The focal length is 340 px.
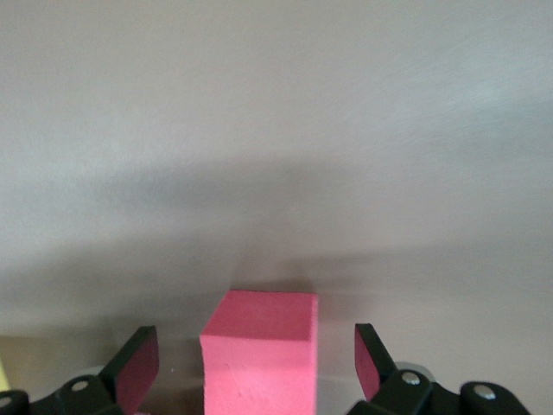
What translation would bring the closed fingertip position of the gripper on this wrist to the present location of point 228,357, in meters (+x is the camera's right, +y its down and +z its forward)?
(-0.016, 0.020, 0.015)

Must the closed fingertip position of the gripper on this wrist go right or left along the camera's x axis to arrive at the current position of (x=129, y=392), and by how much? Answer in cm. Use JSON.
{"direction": "left", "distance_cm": 4.3}

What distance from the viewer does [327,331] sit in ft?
0.769

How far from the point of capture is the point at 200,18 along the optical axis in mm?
208

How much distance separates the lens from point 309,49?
20.2 cm

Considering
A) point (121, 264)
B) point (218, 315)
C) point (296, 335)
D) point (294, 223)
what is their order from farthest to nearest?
point (121, 264)
point (294, 223)
point (218, 315)
point (296, 335)

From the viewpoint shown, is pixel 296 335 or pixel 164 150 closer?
pixel 296 335

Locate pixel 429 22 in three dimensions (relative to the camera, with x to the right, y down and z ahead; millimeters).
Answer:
(87, -107, 191)

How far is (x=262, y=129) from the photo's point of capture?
0.706ft

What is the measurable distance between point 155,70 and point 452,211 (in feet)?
0.693

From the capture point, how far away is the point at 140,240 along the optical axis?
24.1 centimetres

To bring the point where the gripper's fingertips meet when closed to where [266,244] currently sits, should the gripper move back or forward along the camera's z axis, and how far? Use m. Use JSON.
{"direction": "forward", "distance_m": 0.065}

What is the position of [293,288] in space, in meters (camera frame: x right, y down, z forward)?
(0.010, 0.055, 0.232)

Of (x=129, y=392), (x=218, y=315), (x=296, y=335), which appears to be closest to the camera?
(x=129, y=392)

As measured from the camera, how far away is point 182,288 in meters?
0.241

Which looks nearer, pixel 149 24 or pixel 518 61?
pixel 518 61

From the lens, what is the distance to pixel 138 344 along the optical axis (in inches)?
5.10

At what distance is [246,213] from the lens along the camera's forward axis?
0.227m

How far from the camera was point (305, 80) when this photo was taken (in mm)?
206

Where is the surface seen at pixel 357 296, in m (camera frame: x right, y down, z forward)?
(0.054, 0.060, 0.227)

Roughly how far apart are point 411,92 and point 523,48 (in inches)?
2.48

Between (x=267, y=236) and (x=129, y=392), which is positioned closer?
(x=129, y=392)

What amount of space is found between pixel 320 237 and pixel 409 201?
6.1cm

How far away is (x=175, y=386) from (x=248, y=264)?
0.375ft

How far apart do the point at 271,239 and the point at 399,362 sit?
12.2 cm

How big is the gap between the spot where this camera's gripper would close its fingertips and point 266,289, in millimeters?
70

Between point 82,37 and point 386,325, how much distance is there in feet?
0.924
